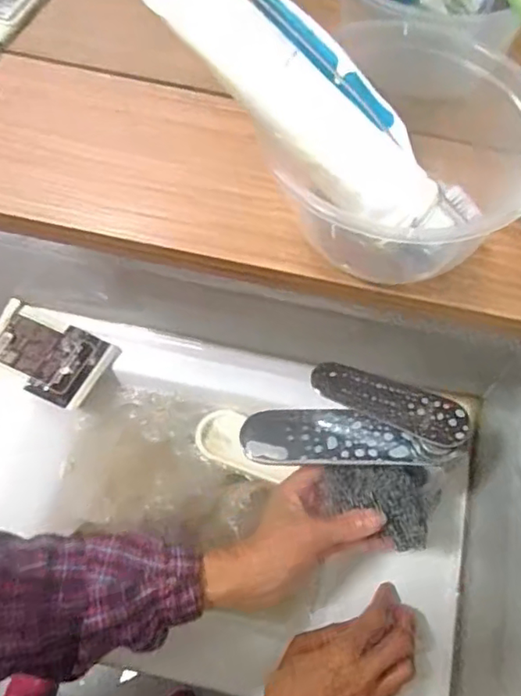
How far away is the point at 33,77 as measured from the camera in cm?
32.1

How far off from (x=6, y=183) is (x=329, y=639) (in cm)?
39.5

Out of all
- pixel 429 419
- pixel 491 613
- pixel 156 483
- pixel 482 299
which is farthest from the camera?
pixel 156 483

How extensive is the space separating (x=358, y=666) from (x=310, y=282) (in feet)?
1.071

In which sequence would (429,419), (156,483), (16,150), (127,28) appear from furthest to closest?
(156,483) > (429,419) > (127,28) > (16,150)

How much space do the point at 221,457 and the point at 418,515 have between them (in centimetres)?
23.6

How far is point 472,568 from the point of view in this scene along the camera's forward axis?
0.475 meters

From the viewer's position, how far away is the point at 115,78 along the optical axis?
0.319 metres

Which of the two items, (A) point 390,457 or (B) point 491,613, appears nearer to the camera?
(A) point 390,457

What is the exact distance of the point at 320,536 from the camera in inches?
15.82

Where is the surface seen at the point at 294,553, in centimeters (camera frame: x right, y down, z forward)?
(2.6, 14.7, 40.1)

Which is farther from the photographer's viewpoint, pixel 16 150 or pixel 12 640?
pixel 12 640

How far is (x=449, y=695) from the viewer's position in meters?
0.446

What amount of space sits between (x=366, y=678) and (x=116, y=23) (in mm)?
477

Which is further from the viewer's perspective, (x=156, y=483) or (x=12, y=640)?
(x=156, y=483)

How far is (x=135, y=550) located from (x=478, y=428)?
0.342 m

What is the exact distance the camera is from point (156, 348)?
2.028ft

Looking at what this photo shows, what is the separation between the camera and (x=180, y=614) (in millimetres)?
387

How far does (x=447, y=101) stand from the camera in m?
0.302

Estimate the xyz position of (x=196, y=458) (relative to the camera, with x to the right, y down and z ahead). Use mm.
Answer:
(-61, 114, 589)

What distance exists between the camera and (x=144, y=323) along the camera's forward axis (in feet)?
2.039

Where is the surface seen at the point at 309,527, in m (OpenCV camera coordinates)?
(0.038, 0.131, 0.406)

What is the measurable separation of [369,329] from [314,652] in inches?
11.57
